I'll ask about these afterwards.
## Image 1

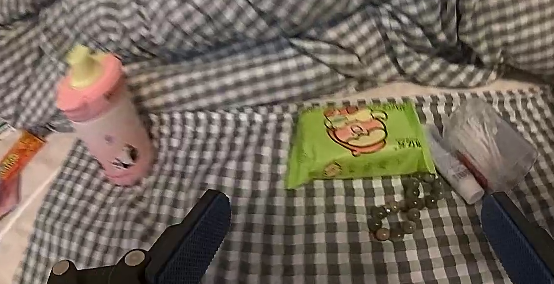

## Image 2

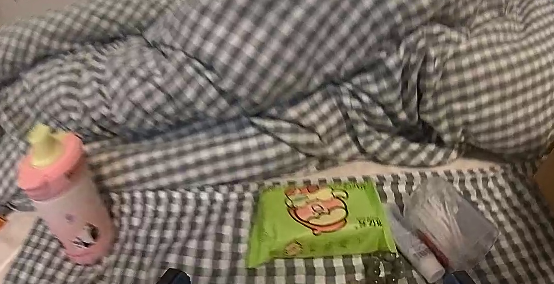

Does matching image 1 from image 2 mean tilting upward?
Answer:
no
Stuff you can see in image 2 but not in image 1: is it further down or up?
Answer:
up
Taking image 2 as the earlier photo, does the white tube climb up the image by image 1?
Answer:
yes
